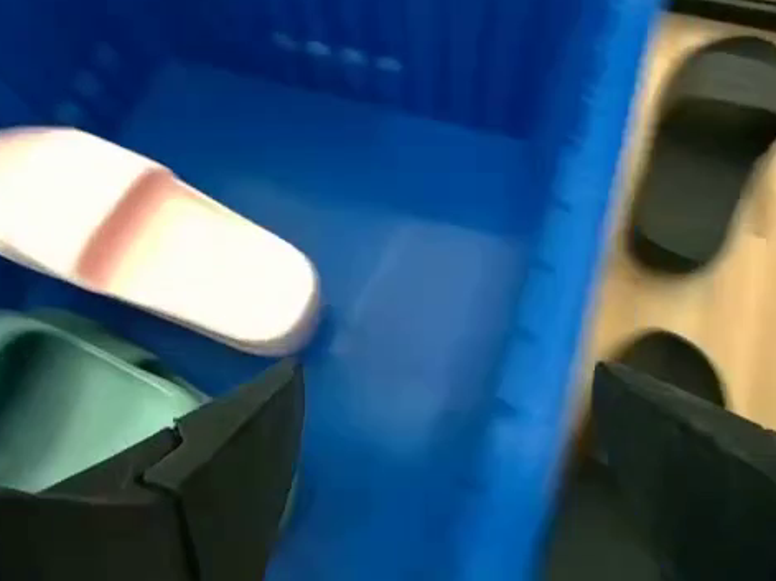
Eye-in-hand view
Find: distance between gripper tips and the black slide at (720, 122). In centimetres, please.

42.6 centimetres

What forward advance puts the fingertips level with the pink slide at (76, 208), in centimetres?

23.2 centimetres

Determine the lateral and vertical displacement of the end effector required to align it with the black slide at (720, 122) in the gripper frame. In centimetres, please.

Right: 24.3 centimetres / up: 3.7 centimetres

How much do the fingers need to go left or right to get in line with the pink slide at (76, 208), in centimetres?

Left: 21.5 centimetres

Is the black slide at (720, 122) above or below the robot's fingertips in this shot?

Above

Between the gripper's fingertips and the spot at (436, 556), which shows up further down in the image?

The spot at (436, 556)

